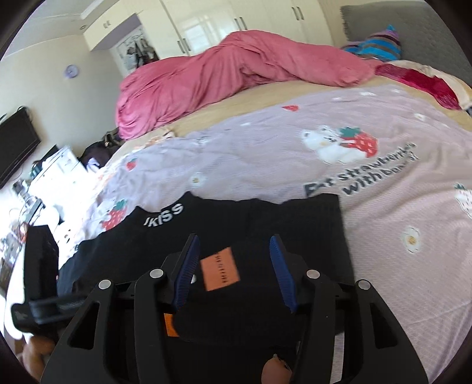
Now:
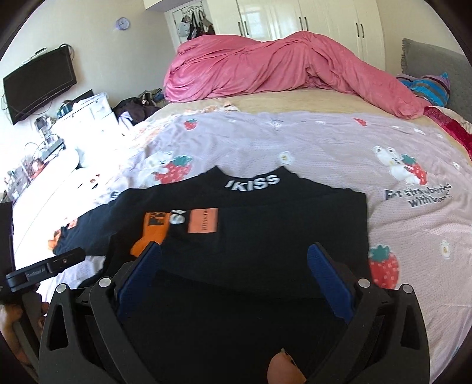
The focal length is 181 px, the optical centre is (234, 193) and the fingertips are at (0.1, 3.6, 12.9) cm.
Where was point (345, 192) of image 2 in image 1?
[250, 203]
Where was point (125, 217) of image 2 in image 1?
[82, 266]
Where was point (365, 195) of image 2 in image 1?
[272, 202]
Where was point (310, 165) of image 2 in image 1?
[219, 180]
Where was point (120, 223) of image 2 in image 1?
[79, 271]
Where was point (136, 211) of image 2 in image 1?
[88, 260]
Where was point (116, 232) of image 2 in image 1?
[78, 278]
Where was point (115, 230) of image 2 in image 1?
[77, 278]
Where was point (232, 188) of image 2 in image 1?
[148, 225]
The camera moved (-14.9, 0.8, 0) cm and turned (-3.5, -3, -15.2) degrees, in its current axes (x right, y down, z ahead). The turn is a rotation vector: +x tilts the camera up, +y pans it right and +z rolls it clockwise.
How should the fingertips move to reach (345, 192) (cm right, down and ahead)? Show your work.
Same point in image 1: (250, 203)
Lens distortion: too large to triangulate
Depth: about 25.5 cm
Right of the camera: about 18.0 cm
Down from the camera: about -0.3 cm
From the fingertips = (right, down, depth) - fingertips = (18.0, -0.3, 25.5) - (0.1, 3.6, 12.9) = (17.9, -3.9, 12.6) cm
Between the fingers? no
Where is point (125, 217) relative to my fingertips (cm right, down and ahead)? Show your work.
Same point in image 1: (82, 266)
Lens distortion: too large to triangulate
Depth: about 29.5 cm
Right of the camera: about -20.6 cm
Down from the camera: about 4.4 cm
From the fingertips = (right, down, depth) - fingertips = (-20.6, 4.4, 29.5) - (0.1, 3.6, 12.9) = (-20.7, 0.8, 16.6) cm
Between the fingers? no
